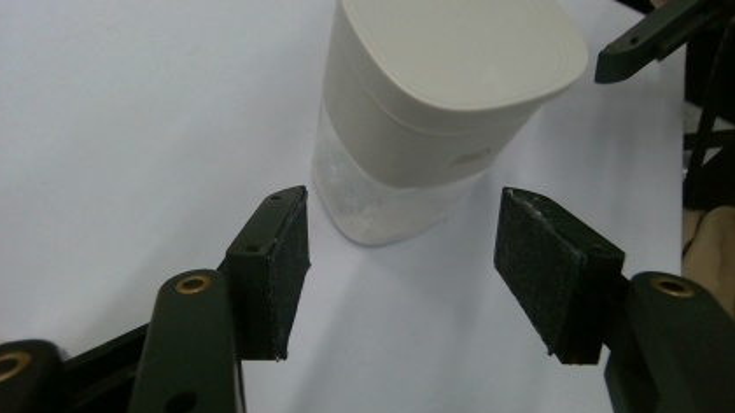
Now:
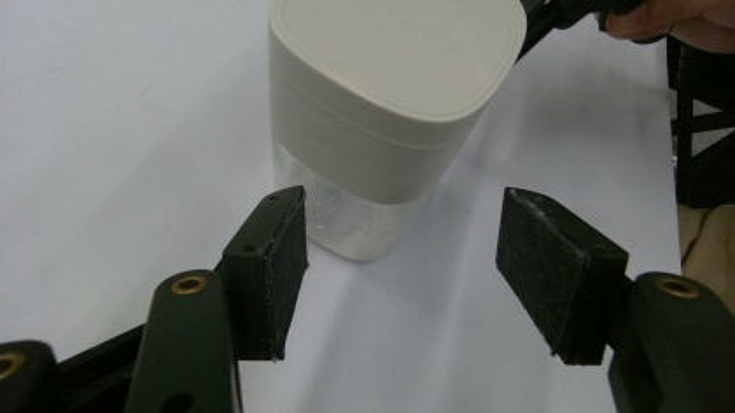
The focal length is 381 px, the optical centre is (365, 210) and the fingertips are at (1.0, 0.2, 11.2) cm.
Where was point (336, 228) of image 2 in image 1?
[352, 210]
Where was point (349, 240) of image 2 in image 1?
[363, 222]
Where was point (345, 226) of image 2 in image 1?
[360, 209]
